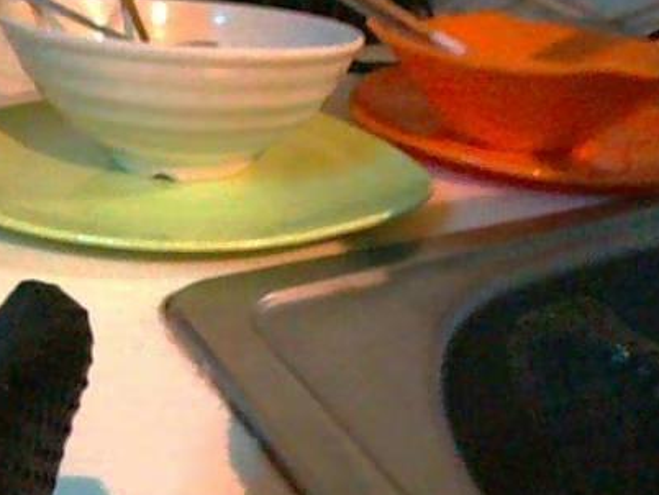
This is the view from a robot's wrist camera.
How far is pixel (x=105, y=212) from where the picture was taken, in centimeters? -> About 24.7 centimeters from the camera.
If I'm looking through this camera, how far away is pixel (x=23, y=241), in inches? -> Pixel (x=23, y=241) sits about 9.1 inches away.
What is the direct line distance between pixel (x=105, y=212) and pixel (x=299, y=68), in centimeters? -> I get 9.2 centimeters.
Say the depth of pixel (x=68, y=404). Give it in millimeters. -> Its depth is about 85 millimeters.
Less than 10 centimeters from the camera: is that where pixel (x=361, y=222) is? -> no
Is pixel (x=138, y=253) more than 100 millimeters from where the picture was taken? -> yes
